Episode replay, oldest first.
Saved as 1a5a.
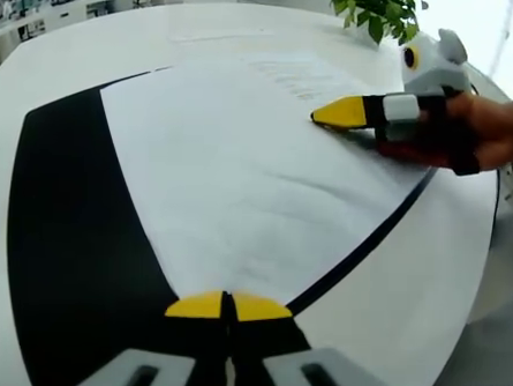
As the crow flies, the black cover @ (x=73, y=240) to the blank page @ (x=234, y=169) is 5.0 inches.
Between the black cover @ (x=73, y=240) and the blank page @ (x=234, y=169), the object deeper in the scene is the blank page.
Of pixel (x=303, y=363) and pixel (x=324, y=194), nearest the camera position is pixel (x=303, y=363).
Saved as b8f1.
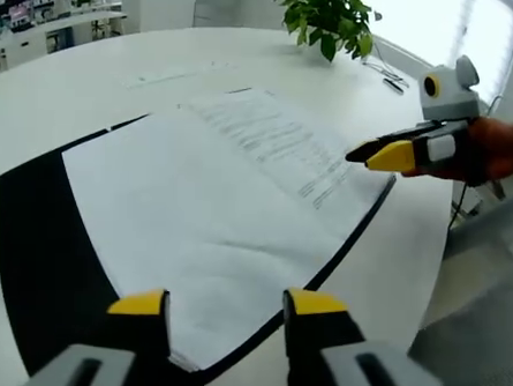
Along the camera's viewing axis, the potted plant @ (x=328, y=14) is 26.0 inches out.
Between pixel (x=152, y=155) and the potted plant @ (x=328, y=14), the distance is 31.5 inches.
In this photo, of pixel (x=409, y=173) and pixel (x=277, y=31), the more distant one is pixel (x=277, y=31).
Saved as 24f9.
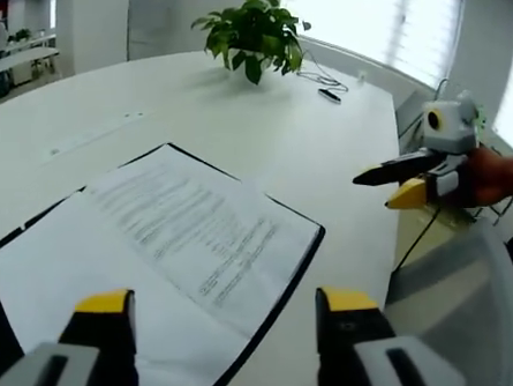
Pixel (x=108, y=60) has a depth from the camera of 86.2 inches.
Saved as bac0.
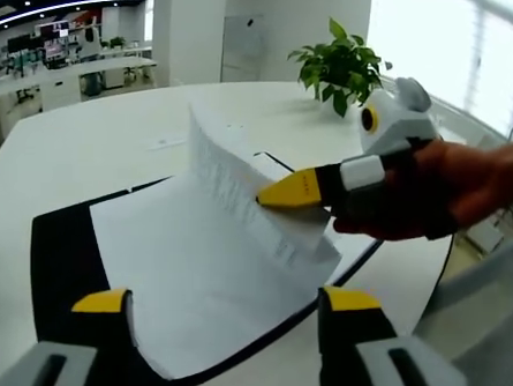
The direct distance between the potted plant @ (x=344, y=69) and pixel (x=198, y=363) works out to 36.7 inches.
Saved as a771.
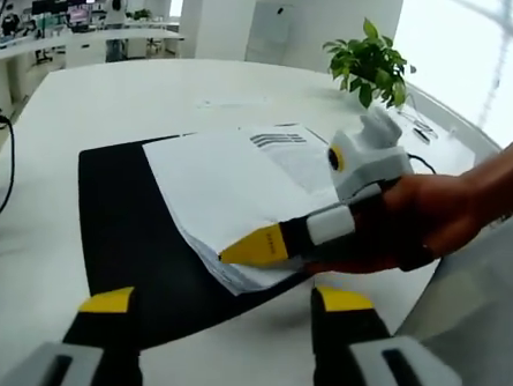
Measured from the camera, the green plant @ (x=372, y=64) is 31.3 inches away.
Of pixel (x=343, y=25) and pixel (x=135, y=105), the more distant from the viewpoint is pixel (x=343, y=25).
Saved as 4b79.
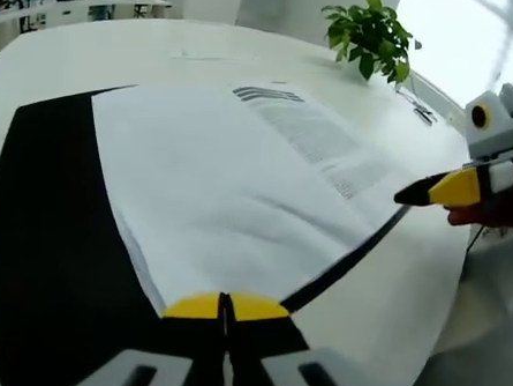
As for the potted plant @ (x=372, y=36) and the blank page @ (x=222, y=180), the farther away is the potted plant.
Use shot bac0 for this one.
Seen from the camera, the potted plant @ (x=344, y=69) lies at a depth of 30.5 inches.
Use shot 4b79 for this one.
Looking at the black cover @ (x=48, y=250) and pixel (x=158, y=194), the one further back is pixel (x=158, y=194).
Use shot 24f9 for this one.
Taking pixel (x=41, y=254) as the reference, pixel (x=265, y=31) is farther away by 19.6 inches.
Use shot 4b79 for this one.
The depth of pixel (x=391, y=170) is 11.9 inches.
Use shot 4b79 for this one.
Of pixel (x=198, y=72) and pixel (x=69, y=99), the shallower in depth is pixel (x=69, y=99).
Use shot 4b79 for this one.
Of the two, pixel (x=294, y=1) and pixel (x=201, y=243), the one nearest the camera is pixel (x=201, y=243).
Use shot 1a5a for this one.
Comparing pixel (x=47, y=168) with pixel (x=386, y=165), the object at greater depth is pixel (x=386, y=165).
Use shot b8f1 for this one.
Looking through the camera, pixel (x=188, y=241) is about 7.9 inches away.
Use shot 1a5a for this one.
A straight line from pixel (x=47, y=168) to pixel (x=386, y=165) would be 12.3 inches long.
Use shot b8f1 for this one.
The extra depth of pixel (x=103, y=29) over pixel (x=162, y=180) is 118.4 inches.
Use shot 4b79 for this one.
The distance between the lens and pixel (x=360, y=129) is 15.7 inches.
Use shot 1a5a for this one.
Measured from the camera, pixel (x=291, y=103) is 10.0 inches away.
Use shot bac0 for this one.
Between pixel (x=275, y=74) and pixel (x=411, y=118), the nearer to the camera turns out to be pixel (x=411, y=118).
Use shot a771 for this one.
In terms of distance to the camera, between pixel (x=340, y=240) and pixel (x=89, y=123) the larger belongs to pixel (x=89, y=123).
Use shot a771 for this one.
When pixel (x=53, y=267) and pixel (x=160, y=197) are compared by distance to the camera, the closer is pixel (x=53, y=267).
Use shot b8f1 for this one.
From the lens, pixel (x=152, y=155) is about 10.4 inches away.
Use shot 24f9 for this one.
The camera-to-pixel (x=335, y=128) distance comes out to 26.0 inches.
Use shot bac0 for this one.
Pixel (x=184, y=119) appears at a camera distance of 26.5 inches.
